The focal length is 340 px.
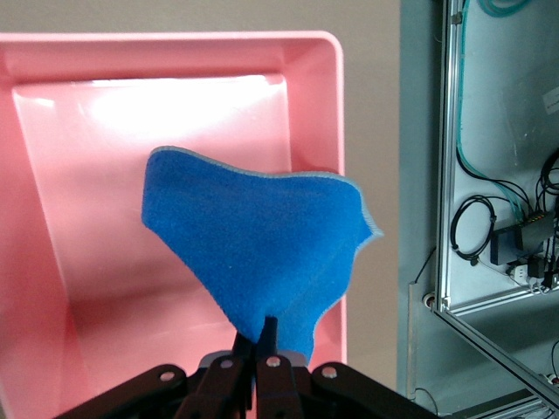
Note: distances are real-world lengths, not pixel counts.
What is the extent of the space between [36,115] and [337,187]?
243 millimetres

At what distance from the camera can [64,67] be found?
228 mm

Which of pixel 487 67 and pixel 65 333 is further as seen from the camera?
pixel 487 67

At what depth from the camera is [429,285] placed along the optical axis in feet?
4.524

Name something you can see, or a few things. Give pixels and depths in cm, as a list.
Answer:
- cloth (254, 240): 17.4 cm
- pink bin (314, 105): 26.0 cm

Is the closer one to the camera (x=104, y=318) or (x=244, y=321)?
(x=244, y=321)

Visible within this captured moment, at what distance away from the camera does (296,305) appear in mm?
170

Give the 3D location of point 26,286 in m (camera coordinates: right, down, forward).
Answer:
(-0.189, 0.056, 0.248)

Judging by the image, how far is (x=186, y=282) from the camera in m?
0.333

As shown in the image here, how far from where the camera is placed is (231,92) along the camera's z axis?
0.981 feet

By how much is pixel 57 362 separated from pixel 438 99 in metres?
1.249

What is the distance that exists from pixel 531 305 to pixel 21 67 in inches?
74.33

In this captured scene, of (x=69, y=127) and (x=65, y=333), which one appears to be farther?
(x=65, y=333)

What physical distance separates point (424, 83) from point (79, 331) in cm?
118.9

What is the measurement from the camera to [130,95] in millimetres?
279

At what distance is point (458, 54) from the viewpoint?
1.046m

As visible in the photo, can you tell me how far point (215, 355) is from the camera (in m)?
0.128

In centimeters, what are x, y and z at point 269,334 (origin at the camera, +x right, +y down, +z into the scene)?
(-0.5, 5.2, 14.0)
